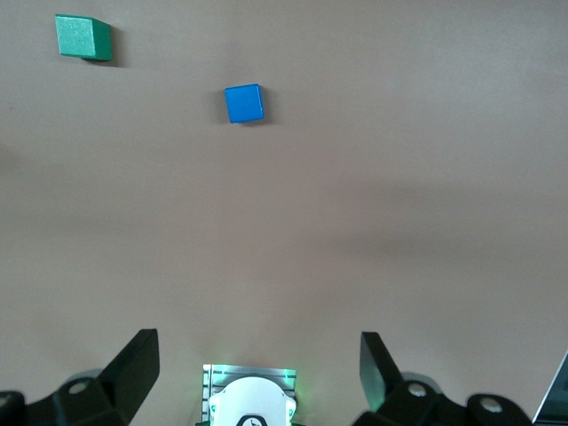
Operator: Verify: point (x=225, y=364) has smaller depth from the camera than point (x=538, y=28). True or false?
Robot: False.
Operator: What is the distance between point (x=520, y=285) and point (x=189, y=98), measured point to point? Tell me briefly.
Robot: The distance is about 71.0 cm.
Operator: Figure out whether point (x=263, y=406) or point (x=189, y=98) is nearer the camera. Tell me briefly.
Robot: I'd say point (x=189, y=98).
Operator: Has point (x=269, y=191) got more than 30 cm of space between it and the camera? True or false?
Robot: True.
